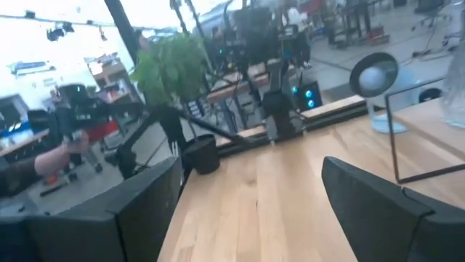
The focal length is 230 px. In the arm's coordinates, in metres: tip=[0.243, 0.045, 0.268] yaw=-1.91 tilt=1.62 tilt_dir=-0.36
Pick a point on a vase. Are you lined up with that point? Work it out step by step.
Vase: at (453, 101)
Spot straight below the gripper: below the image
Error right in the image ≈ 0.256 m
Error up in the image ≈ 0.198 m
Image right, in the arm's axes = (cos(yaw), sin(yaw)) = (cos(-1.91), sin(-1.91)) = (-0.333, -0.943)
Image up, in the arm's axes = (-sin(yaw), cos(yaw)) = (0.943, -0.333)
Move = error right · image right + error up · image up = 0.256 · (-0.333, -0.943) + 0.198 · (0.943, -0.333) = (0.101, -0.307) m
Target = tip + move = (0.243, 0.045) + (0.101, -0.307) = (0.344, -0.262) m
Length of the move = √(0.101² + (-0.307)²) = 0.323 m
Lined up (within 0.02 m)? 0.323 ≥ 0.02, so no
